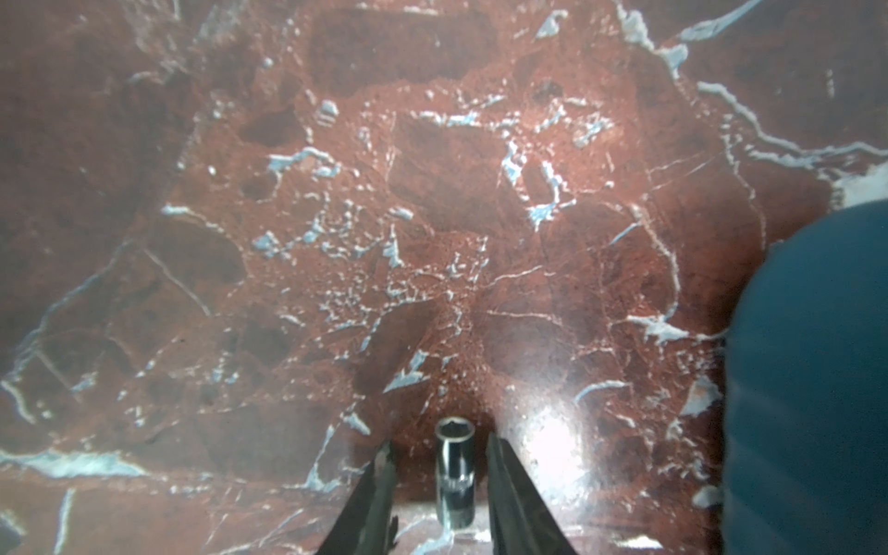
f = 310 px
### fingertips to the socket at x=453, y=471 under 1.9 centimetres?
yes

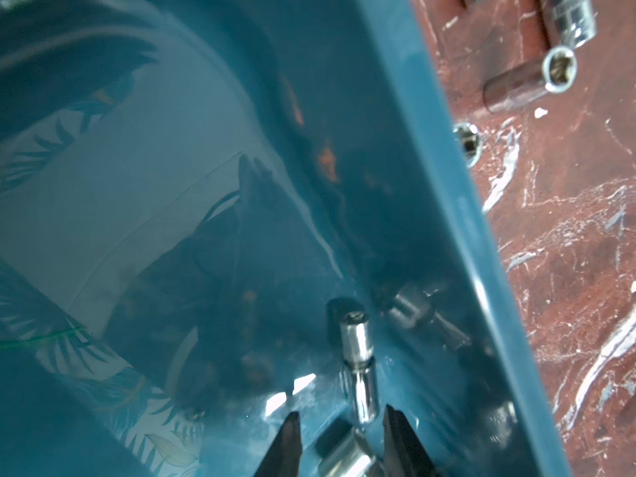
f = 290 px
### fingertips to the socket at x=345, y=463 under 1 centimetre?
no

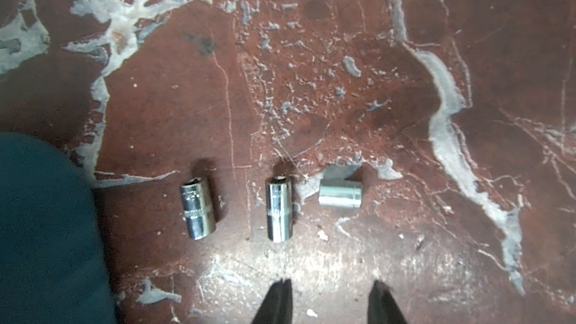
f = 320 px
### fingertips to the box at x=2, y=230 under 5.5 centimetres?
no

